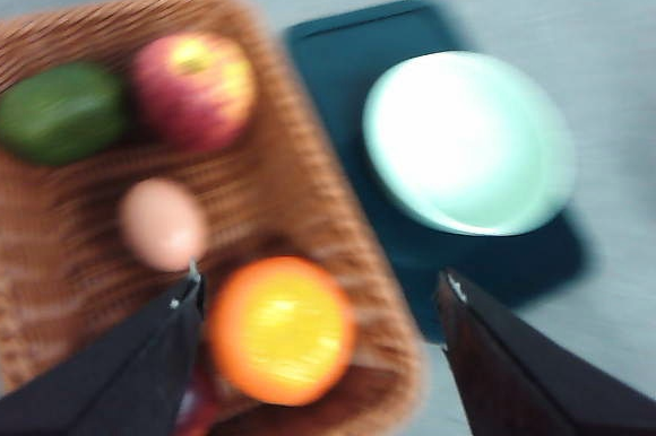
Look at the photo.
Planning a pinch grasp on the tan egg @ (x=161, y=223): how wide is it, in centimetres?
I'd estimate 5 cm.
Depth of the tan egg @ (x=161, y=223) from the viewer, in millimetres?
Estimated at 302 mm.
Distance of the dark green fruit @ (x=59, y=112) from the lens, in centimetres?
Depth: 30 cm.
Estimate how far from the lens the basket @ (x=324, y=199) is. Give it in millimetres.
About 321 mm from the camera.
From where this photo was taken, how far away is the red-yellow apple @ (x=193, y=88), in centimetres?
Depth: 31 cm.
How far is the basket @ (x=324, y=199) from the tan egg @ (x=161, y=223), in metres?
My estimate is 0.10 m.
